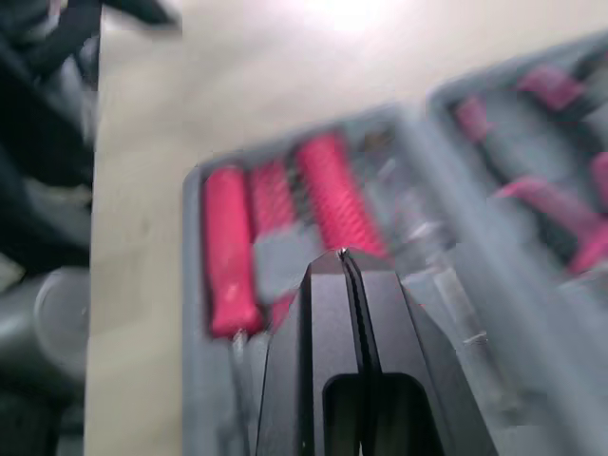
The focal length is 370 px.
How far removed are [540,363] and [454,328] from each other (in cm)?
2.4

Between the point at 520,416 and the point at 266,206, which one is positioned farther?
the point at 266,206

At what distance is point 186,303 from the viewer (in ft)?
0.48

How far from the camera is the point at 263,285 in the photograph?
0.14 meters

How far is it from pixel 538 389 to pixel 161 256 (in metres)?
0.16

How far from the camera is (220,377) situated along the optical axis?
0.423 feet

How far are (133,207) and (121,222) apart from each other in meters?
0.01

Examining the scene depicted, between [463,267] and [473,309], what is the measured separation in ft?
0.05

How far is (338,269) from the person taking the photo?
0.08 metres

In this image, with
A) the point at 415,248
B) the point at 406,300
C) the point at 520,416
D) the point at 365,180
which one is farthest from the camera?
the point at 365,180

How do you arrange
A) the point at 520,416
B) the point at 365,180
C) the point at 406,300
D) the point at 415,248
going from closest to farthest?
the point at 406,300 < the point at 520,416 < the point at 415,248 < the point at 365,180

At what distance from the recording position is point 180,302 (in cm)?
16.4

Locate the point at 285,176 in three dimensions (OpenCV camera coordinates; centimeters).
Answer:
(-1.2, -2.5, 17.6)

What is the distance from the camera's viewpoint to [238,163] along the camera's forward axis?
188 millimetres

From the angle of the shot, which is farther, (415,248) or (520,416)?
(415,248)

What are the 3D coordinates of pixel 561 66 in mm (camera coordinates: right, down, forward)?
(117, -76, 175)

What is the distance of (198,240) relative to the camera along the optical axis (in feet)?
0.53

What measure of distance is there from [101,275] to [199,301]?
7.3cm

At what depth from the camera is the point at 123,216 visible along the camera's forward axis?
0.665 feet

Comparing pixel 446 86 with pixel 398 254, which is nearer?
pixel 398 254

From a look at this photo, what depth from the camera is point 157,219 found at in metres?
0.20

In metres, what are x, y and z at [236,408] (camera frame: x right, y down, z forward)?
(-0.025, 0.059, 0.123)

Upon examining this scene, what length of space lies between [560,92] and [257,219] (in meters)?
0.15
